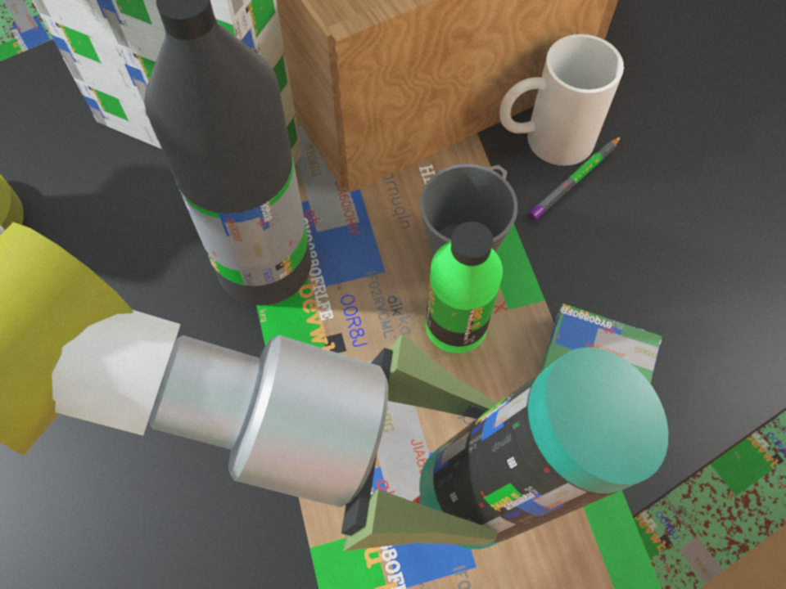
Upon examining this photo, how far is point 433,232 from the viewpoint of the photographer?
63.8 cm

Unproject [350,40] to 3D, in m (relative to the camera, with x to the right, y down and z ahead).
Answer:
(-0.032, -0.190, 0.575)

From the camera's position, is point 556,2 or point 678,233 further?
point 678,233

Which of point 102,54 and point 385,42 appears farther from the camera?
point 102,54

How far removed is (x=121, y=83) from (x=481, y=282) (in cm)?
38.0

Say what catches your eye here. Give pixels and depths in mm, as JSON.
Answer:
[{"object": "pencil", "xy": [572, 180], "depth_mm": 744}, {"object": "cup", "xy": [467, 203], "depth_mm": 705}]

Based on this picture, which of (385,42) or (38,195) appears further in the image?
(38,195)

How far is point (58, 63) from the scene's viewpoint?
2.691ft

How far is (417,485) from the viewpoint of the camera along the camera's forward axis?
62.3 cm

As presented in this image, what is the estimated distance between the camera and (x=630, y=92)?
31.67 inches

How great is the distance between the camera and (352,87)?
0.620 m

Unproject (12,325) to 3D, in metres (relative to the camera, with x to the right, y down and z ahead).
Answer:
(-0.166, 0.014, 0.335)

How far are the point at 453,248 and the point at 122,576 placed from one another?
1.173ft

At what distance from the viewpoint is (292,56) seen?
688 mm

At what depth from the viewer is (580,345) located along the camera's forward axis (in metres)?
0.646

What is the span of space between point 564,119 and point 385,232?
0.640 ft

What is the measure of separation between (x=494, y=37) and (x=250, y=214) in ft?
0.895

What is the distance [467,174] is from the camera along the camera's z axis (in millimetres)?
675
